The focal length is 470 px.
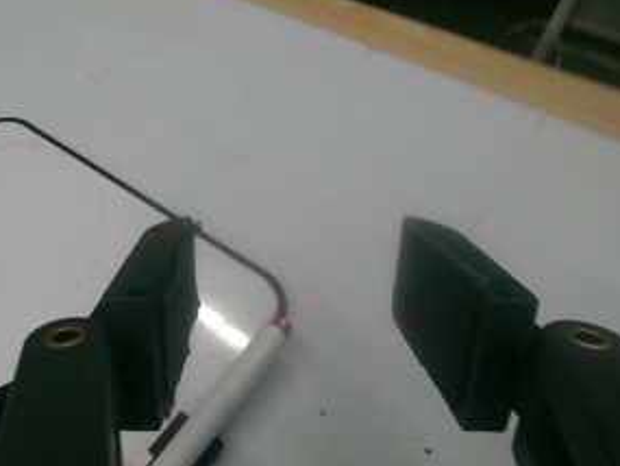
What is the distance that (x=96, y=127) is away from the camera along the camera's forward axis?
0.258m

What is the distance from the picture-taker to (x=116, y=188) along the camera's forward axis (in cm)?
22.4

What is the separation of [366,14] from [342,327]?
0.320m

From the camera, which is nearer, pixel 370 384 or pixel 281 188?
pixel 370 384

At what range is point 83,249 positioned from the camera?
0.650ft

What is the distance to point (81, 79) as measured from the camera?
0.288 meters

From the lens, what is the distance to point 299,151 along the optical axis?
10.36 inches

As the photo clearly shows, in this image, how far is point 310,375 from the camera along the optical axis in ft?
0.580

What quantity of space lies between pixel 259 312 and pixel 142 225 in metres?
0.070

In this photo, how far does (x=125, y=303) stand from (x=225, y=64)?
0.910 feet

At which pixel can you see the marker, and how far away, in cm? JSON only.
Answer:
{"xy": [218, 414], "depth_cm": 15.8}

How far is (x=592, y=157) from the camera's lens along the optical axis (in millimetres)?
286

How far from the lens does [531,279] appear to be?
22.1cm

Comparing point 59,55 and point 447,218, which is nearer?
point 447,218

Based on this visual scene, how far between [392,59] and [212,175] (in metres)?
0.170

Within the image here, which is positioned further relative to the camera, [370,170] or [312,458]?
[370,170]

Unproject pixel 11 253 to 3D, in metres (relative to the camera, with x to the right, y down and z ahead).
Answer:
(-0.129, 0.009, 0.192)

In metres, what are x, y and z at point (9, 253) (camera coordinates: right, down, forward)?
(-0.130, 0.009, 0.192)
